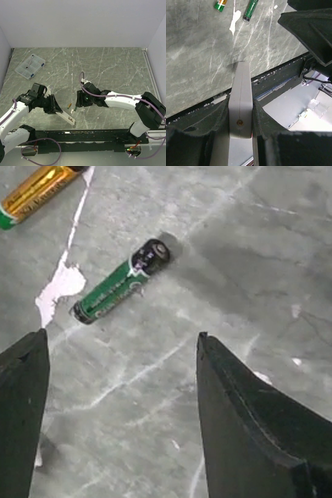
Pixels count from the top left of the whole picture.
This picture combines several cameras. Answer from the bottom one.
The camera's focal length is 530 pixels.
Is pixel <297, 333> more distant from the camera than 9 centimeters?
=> yep
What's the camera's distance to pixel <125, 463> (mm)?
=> about 224 millimeters
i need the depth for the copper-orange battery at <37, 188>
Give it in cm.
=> about 18.3 centimeters
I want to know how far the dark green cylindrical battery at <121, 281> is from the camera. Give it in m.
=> about 0.182 meters
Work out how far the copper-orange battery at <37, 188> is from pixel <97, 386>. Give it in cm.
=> about 8.2 centimeters
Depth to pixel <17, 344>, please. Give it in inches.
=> about 5.2 inches
